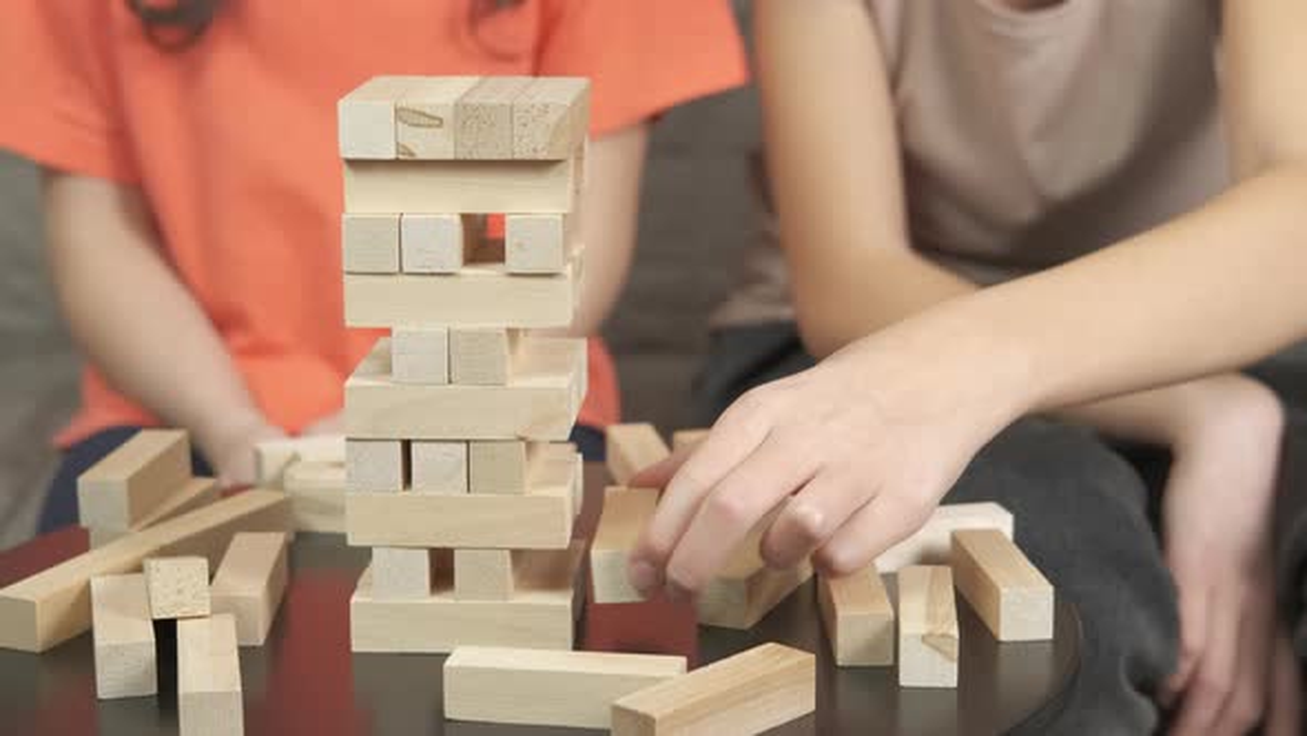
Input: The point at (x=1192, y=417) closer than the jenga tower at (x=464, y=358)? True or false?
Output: false
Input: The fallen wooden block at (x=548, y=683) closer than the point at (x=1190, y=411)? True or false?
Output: true
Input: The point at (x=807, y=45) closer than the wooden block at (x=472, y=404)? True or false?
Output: false
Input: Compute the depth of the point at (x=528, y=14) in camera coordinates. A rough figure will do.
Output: 148 cm or so.
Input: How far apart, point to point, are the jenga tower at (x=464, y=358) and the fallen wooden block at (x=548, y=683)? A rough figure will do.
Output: Roughly 12 cm in a straight line.
